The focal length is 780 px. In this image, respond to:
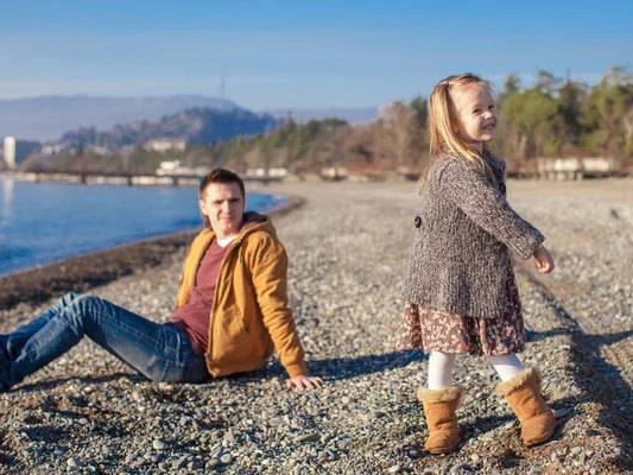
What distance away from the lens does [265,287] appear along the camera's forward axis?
5.02 m

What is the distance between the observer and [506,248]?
11.9 feet

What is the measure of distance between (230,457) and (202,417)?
696 millimetres

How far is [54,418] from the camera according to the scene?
14.6 feet

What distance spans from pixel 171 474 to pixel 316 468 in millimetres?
704

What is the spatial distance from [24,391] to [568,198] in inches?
1151

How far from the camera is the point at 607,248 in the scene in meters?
12.8

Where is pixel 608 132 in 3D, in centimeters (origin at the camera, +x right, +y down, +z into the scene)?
(2454, -883, 6568)

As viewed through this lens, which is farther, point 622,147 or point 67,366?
point 622,147

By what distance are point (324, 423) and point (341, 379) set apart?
0.90 m

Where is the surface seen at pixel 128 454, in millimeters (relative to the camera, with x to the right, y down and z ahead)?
(-960, 1109, 4013)

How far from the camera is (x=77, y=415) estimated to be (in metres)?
4.62

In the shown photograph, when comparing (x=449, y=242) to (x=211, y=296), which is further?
(x=211, y=296)

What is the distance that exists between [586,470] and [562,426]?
561 mm

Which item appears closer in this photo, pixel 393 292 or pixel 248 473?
pixel 248 473

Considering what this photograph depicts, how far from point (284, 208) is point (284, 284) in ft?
127

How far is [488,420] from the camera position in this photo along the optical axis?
4105mm

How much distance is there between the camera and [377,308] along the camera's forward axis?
804 centimetres

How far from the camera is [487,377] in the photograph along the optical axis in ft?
16.1

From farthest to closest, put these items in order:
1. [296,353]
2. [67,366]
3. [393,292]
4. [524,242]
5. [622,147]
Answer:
1. [622,147]
2. [393,292]
3. [67,366]
4. [296,353]
5. [524,242]

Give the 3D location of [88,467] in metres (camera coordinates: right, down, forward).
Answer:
(-1.11, 1.12, 3.82)

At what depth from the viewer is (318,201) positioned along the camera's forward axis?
5094 cm

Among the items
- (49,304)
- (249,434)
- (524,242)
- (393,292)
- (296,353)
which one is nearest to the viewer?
(524,242)
